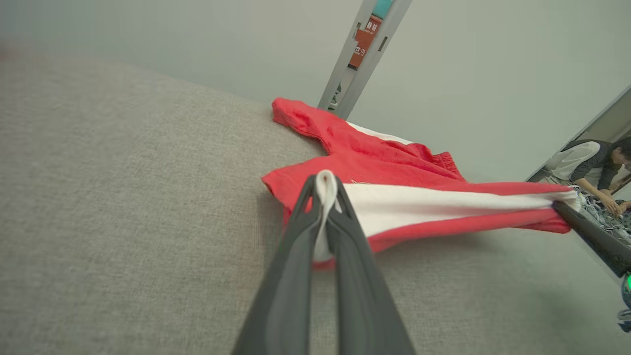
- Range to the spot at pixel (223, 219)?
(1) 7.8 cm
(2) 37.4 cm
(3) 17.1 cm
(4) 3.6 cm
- (3) 17.1 cm
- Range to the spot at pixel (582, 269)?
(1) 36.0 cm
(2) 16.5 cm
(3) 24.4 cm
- (1) 36.0 cm
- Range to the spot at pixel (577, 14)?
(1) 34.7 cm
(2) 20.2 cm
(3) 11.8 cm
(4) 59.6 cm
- (4) 59.6 cm
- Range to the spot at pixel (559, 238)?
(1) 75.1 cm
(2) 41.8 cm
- (2) 41.8 cm
